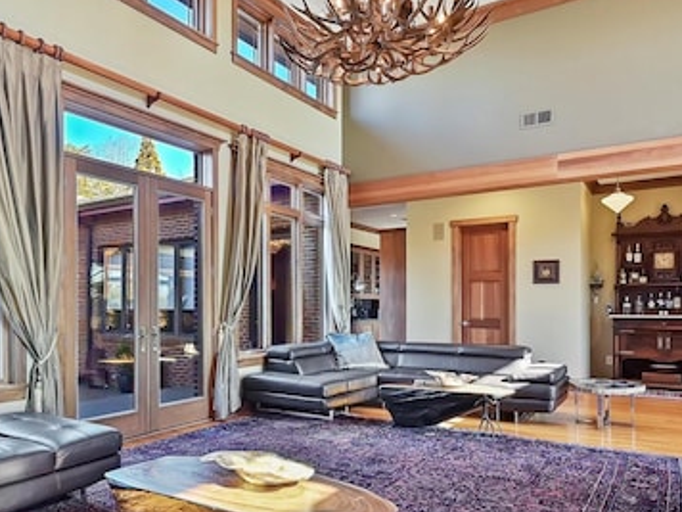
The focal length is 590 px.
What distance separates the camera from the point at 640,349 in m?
8.97

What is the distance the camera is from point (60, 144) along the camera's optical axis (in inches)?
166

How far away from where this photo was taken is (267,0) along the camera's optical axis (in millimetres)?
7183

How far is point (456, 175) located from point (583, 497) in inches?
212

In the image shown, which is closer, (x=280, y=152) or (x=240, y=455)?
(x=240, y=455)

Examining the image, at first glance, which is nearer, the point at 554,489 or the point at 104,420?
the point at 554,489

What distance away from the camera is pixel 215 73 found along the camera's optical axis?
6.29 metres

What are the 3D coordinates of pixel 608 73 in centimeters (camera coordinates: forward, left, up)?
(776, -307, 209)

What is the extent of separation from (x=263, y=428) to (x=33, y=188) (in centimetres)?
287

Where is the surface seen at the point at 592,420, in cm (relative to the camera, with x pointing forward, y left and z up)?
(607, -244, -165)

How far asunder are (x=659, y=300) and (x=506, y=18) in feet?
15.0

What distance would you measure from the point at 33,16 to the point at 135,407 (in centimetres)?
320

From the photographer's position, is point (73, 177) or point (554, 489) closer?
point (554, 489)

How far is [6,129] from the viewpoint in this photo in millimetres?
3819

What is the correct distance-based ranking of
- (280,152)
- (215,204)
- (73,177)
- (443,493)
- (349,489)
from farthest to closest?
1. (280,152)
2. (215,204)
3. (73,177)
4. (443,493)
5. (349,489)

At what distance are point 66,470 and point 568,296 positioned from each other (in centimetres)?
740

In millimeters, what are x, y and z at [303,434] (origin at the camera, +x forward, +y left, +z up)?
(5060, 340, -1576)

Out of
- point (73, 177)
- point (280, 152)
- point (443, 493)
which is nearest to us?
point (443, 493)

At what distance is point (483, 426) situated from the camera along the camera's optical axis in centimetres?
545

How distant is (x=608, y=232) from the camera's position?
9.80 meters

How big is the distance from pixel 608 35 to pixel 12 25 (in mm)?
6617

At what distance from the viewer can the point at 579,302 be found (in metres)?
8.65

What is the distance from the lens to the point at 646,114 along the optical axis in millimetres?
7536
